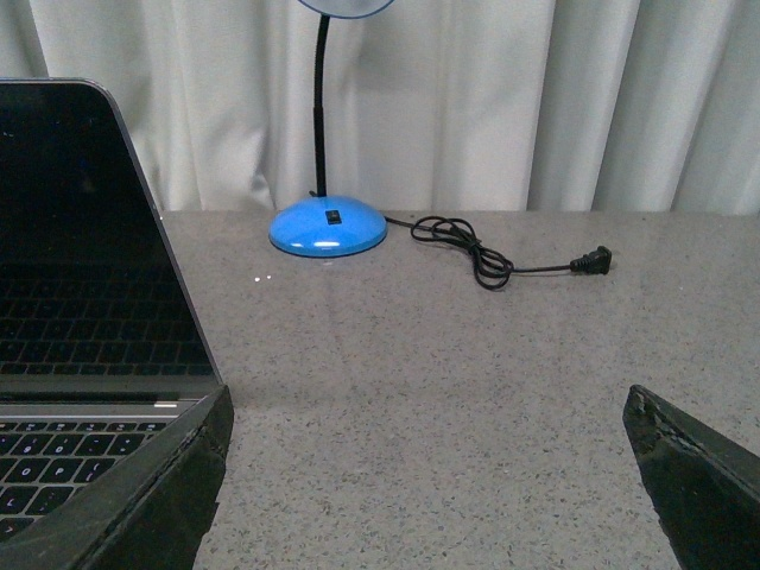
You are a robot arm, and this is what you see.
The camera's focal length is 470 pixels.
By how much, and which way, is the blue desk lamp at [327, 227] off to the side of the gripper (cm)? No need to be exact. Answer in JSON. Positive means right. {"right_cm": -7}
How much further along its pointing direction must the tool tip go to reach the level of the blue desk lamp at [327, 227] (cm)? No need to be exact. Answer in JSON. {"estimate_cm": 42}
